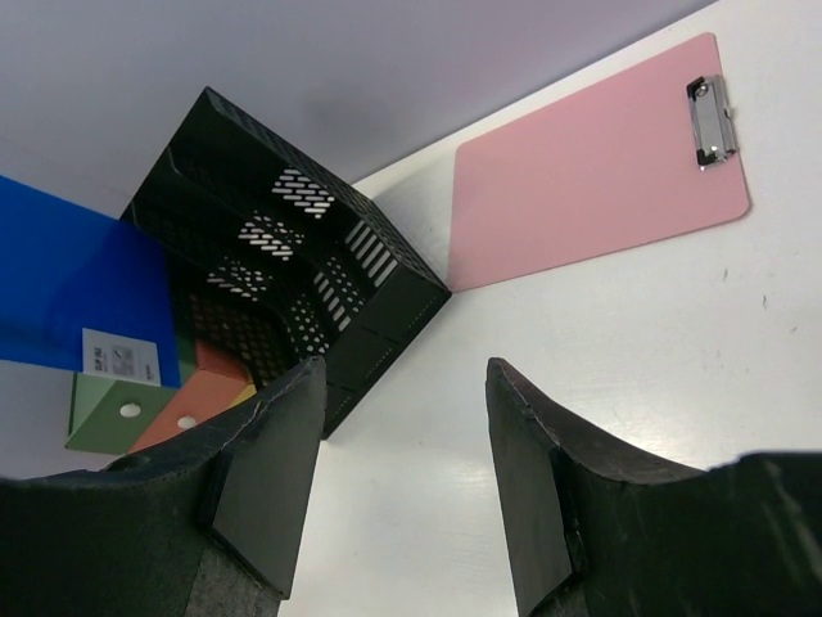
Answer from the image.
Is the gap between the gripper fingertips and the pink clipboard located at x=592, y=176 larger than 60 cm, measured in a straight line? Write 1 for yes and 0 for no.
0

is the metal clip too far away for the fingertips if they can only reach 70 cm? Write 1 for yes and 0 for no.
0

